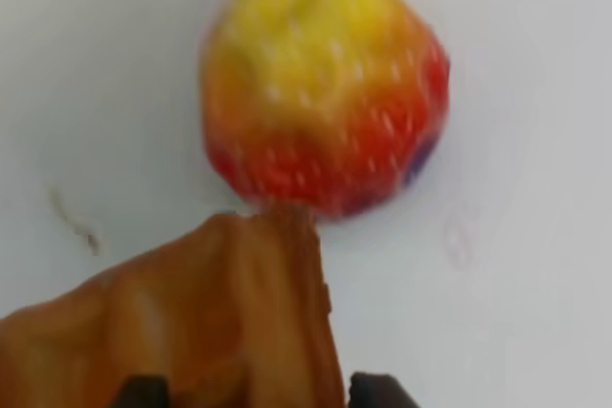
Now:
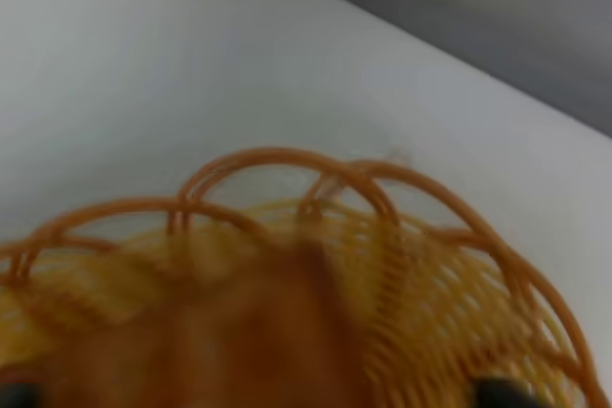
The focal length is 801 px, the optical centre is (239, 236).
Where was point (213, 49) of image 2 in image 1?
out of view
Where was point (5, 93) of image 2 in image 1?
out of view
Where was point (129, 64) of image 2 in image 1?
out of view
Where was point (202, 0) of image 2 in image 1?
out of view
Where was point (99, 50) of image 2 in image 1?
out of view
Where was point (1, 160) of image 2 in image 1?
out of view
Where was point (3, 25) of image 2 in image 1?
out of view
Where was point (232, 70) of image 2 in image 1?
out of view
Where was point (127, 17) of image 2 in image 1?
out of view
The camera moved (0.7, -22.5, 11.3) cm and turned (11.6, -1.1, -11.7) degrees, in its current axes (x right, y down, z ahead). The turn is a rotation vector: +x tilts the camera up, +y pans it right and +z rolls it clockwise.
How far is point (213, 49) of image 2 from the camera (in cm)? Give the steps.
Match in image 1: out of view, so can't triangulate
Depth by eye ~ 22.0 cm
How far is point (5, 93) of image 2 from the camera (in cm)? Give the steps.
Match in image 1: out of view, so can't triangulate
Depth by eye ~ 22.6 cm
